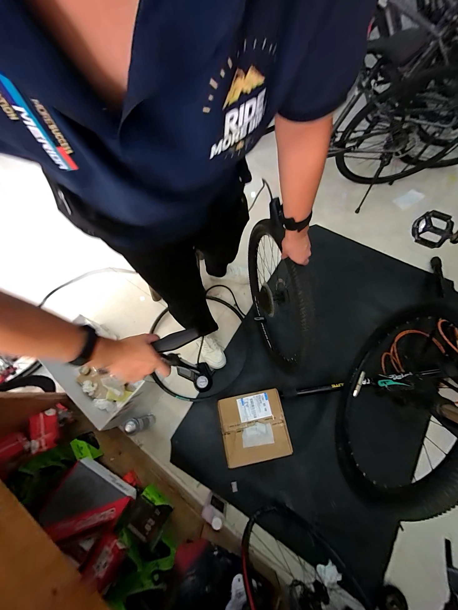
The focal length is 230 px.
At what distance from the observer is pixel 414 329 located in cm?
128.5

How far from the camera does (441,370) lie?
1.067 m

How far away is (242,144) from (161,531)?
3.838 ft

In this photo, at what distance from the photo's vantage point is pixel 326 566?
0.924m

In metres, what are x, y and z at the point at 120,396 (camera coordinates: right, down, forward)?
(-0.542, 0.454, 1.129)

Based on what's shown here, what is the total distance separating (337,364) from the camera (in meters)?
1.156

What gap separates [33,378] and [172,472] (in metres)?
0.839

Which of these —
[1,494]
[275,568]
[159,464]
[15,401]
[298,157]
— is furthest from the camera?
[159,464]

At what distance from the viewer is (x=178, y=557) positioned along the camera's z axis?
2.427ft

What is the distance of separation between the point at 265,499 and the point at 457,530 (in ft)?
3.130

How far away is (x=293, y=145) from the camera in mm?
346

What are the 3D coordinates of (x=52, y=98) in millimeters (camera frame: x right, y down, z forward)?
(-113, -133, 146)

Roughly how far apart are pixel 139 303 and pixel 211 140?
1267 millimetres

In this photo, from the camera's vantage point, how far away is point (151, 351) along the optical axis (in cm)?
46.2

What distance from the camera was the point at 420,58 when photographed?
123.2 cm

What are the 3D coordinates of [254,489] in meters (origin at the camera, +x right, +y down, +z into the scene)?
(0.114, 0.828, 1.013)

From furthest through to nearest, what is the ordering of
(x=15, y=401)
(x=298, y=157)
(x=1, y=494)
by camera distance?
(x=15, y=401) > (x=1, y=494) > (x=298, y=157)

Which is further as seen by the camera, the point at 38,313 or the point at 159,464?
the point at 159,464

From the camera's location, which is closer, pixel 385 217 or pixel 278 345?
pixel 278 345

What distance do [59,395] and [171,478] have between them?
0.616m

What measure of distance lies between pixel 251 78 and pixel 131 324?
1299 mm

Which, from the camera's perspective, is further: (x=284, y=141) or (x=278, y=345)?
(x=278, y=345)

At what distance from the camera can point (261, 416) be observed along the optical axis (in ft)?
3.365
